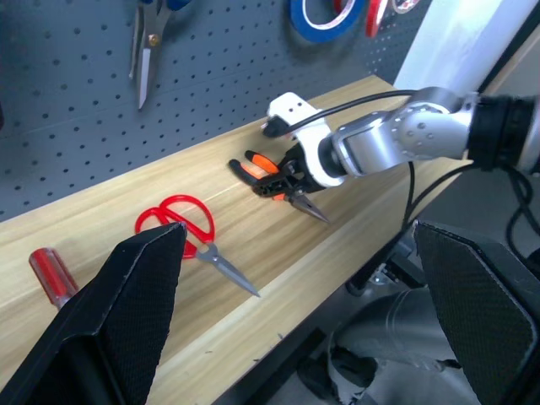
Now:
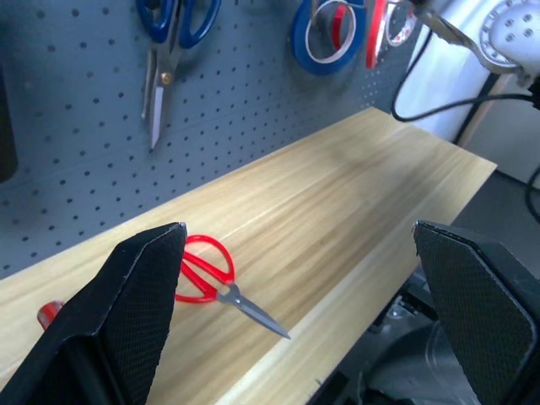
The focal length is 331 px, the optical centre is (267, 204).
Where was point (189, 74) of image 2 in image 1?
[179, 35]
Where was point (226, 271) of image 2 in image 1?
[207, 231]
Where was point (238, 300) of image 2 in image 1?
[215, 259]
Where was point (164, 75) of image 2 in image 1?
[151, 37]
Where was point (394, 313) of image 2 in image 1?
[376, 279]
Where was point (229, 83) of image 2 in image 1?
[221, 45]
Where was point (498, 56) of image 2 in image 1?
moved
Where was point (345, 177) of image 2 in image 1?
hidden
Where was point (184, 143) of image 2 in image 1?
[174, 104]
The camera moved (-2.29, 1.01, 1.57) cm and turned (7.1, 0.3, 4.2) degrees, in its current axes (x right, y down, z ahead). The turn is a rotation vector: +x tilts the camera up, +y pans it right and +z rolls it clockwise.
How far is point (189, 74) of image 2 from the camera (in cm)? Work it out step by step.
Same point in image 1: (179, 35)
Lens distortion: small
With the camera's turn undone = (179, 35) rotated by (-7.1, -0.3, -4.2) degrees = (172, 90)
Parallax in x = 172 - 189 = -17 px
Pixels from centre = 172 - 267 = -95 px
Depth = (focal length · move right - pixels from centre · move ahead) / parallax = (331 · (-2.29) - (-95) · 1.57) / (-17) = (-757.99 - (-149.15)) / (-17) = -608.84 / (-17) = 35.8 cm
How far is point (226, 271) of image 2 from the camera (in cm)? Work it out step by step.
Same point in image 1: (207, 231)
Lens distortion: small
With the camera's turn undone = (207, 231) rotated by (-7.1, -0.3, -4.2) degrees = (208, 277)
Parallax in x = 208 - 226 = -18 px
Pixels from centre = 208 - 267 = -59 px
Depth = (focal length · move right - pixels from centre · move ahead) / parallax = (331 · (-2.29) - (-59) · 1.57) / (-18) = (-757.99 - (-92.63)) / (-18) = -665.36 / (-18) = 37.0 cm
